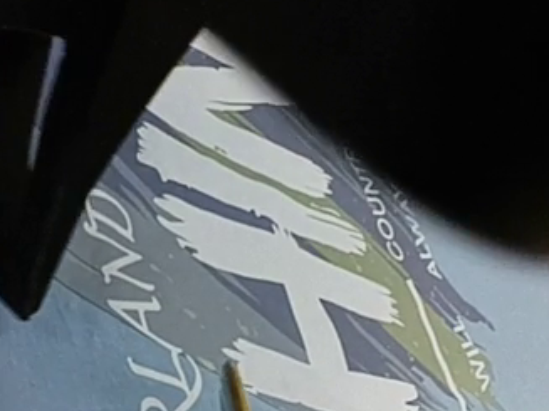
Along the viewing direction, how far away is pixel (182, 297)?
A) 6.2 inches
B) 3.8 inches
A) 6.2 inches
How far away does pixel (155, 4) sit from the point where this was shot?
A) 3.1 inches
B) 6.8 inches
C) 14.8 inches
D) 1.4 inches
A) 3.1 inches
Identify the one closer to the camera: pixel (308, 232) or pixel (131, 156).
A) pixel (308, 232)
B) pixel (131, 156)
B) pixel (131, 156)
Is pixel (200, 274) farther from the camera than pixel (460, 274), or is it the other way around?
A) pixel (460, 274)
B) pixel (200, 274)
A) pixel (460, 274)
